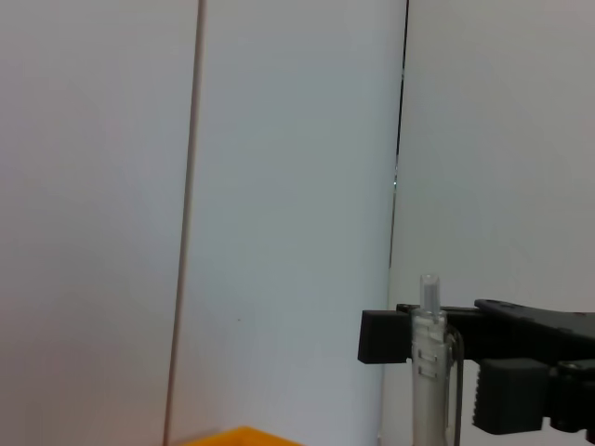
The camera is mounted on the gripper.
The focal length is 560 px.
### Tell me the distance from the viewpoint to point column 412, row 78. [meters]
Point column 412, row 78 sits about 0.789 m away.

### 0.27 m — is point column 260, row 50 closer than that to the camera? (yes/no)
No

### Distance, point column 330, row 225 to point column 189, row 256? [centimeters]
About 22.9 cm, straight-line.

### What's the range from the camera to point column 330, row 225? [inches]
It's about 25.8 in away.

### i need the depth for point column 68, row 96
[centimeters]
Roughly 37.5 cm.

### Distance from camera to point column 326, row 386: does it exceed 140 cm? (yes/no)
No

